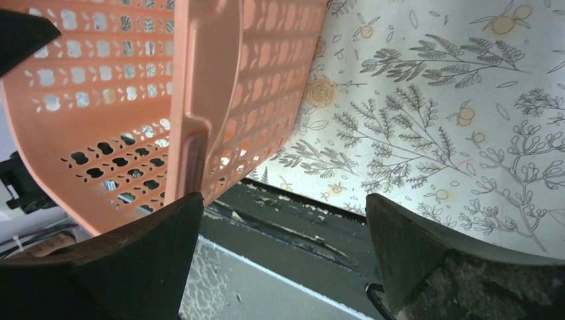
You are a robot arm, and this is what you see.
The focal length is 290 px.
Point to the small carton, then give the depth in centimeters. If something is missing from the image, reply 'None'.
None
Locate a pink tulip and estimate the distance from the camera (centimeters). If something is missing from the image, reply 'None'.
None
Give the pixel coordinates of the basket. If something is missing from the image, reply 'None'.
x=100, y=100
